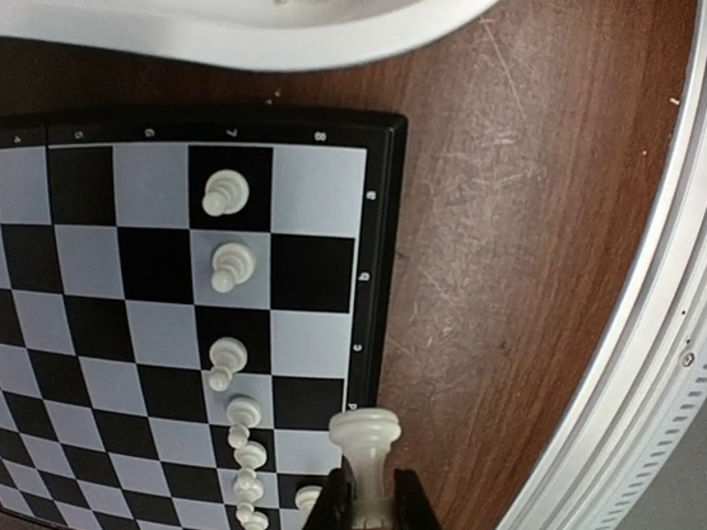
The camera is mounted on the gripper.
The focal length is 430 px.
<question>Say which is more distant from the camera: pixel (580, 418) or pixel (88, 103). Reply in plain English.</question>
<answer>Between pixel (580, 418) and pixel (88, 103), the more distant from the lens is pixel (580, 418).</answer>
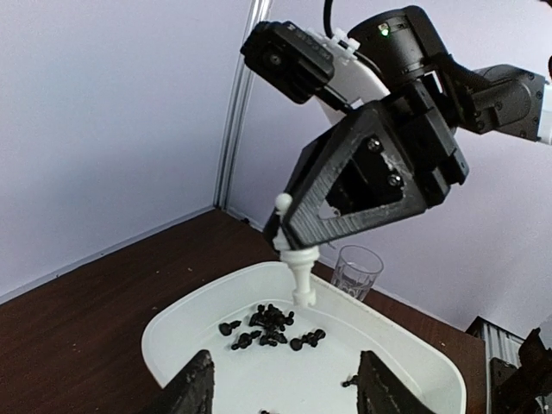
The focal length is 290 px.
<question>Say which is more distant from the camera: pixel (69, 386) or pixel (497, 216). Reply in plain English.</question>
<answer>Between pixel (69, 386) and pixel (497, 216), the more distant from the lens is pixel (497, 216).</answer>
